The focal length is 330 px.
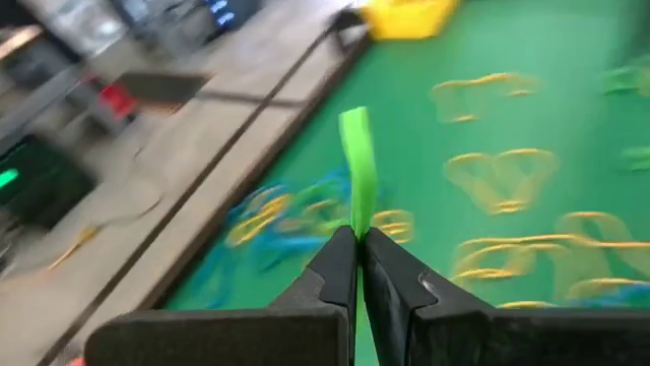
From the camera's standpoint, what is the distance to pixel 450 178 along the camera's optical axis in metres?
0.332

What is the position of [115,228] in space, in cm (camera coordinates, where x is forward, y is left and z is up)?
(189.1, 123.4, -24.4)

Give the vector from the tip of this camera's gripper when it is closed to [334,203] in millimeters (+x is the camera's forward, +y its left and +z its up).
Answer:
(233, 3, 1)

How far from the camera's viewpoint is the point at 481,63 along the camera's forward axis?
0.425 m

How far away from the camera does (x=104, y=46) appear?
302.9cm

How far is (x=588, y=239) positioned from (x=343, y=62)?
0.397 metres

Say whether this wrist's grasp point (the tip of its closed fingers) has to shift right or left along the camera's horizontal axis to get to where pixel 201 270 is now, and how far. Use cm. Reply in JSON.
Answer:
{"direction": "left", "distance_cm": 14.9}

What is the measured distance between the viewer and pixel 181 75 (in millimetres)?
2937

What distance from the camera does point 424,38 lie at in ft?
1.657

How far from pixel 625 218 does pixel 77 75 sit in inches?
119.74

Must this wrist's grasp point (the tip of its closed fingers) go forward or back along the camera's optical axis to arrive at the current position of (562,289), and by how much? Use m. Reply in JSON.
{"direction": "forward", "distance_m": 0.129}

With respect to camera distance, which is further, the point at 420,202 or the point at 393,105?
the point at 393,105

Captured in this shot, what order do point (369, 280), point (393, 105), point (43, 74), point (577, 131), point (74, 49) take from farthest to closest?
point (74, 49), point (43, 74), point (393, 105), point (577, 131), point (369, 280)

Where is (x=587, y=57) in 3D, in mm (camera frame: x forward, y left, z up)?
(372, -296, 147)

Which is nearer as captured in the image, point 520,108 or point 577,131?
point 577,131

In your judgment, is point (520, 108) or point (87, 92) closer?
point (520, 108)

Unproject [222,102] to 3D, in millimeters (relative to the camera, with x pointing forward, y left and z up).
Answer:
(2369, 759, 606)

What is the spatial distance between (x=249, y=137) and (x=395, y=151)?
1.708 meters

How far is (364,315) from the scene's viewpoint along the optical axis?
276 mm

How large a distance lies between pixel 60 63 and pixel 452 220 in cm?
291.3

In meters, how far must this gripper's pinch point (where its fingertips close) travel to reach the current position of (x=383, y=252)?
0.026

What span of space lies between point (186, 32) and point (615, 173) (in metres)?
3.673

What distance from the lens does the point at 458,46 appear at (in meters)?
0.465

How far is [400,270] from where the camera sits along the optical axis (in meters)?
0.073

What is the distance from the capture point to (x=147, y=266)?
160.8cm

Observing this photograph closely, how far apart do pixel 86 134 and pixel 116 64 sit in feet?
3.717

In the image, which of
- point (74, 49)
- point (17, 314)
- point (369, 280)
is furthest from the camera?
point (74, 49)
